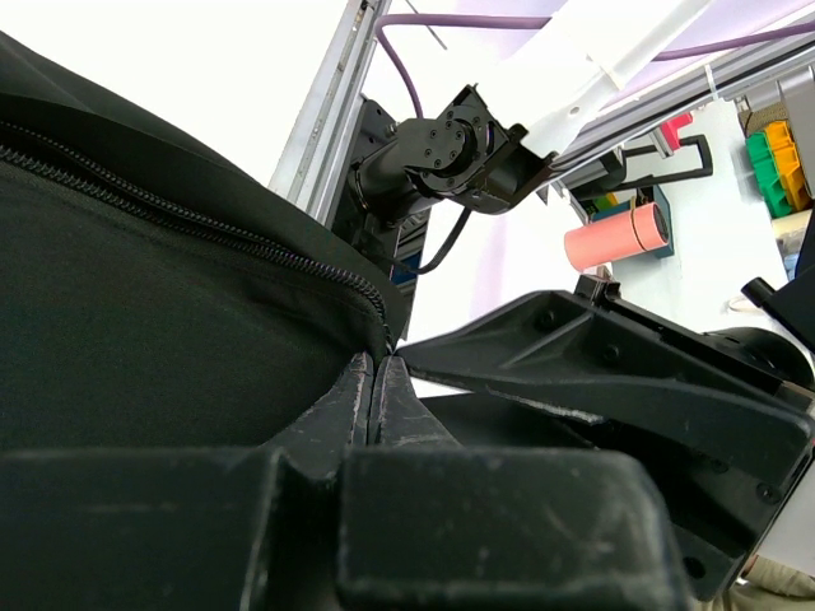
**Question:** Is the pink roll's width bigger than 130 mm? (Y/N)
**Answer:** N.

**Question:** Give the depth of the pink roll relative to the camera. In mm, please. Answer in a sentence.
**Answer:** I'd estimate 722 mm.

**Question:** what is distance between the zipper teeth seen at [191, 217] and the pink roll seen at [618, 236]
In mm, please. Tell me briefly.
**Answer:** Looks like 663 mm.

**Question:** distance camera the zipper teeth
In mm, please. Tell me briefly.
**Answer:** Roughly 200 mm.

